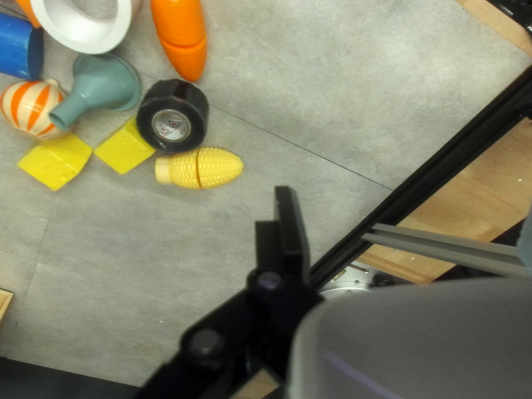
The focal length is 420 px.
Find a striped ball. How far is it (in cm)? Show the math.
Pixel: (33, 107)
Endpoints: (30, 81), (34, 137)
Span in the image = sqrt((34 - 30)^2 + (137 - 81)^2) = 56 px
Physical span ≈ 4.2 cm
Depth = focal length * physical span / span in the image = 420 * 4.2 / 56 = 31.5 cm
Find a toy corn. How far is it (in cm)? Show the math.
Pixel: (199, 167)
Endpoints: (155, 168), (243, 168)
Span in the image = 243 - 155 = 88 px
Physical span ≈ 7.9 cm
Depth = focal length * physical span / span in the image = 420 * 7.9 / 88 = 37.7 cm
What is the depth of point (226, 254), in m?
0.495
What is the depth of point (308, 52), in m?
0.321
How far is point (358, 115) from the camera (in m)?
0.358
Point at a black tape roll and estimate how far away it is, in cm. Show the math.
Pixel: (173, 116)
Endpoints: (139, 107), (206, 125)
Span in the image = sqrt((206 - 139)^2 + (125 - 107)^2) = 69 px
Physical span ≈ 5.4 cm
Depth = focal length * physical span / span in the image = 420 * 5.4 / 69 = 32.9 cm
